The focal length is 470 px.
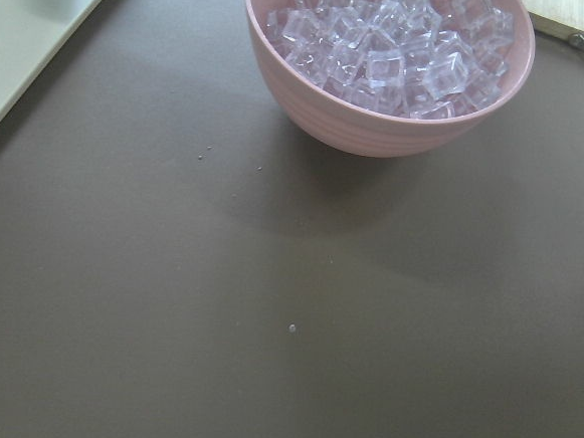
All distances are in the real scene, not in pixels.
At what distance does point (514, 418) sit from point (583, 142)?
0.850ft

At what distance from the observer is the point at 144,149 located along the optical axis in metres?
0.35

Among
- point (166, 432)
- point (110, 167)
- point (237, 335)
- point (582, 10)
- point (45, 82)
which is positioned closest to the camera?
point (166, 432)

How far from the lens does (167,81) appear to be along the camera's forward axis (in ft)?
1.24

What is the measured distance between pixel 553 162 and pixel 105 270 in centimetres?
37.0

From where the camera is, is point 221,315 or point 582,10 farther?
point 582,10

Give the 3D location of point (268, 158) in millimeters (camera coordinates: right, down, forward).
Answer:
(-18, -47, 361)

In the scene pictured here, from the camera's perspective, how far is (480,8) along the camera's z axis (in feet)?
1.14

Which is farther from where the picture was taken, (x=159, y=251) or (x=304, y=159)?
(x=304, y=159)

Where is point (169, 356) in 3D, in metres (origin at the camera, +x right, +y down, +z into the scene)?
(-0.075, 0.084, 0.287)

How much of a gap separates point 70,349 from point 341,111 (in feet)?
0.70

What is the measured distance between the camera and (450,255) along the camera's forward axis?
348mm

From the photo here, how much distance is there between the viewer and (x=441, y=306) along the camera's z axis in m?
0.33

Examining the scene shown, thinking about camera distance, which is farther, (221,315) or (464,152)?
(464,152)

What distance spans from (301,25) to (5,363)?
0.953 ft

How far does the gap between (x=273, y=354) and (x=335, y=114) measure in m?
0.15

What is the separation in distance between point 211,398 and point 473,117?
0.23 m

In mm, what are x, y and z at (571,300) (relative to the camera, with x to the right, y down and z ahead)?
(207, 61, 345)

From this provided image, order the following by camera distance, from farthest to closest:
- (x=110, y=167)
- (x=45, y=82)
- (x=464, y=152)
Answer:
(x=464, y=152), (x=45, y=82), (x=110, y=167)

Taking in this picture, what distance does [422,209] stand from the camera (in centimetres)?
36.2

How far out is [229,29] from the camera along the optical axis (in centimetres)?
41.4

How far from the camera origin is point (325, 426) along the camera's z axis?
28.2 cm

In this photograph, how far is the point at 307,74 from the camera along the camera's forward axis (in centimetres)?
33.4
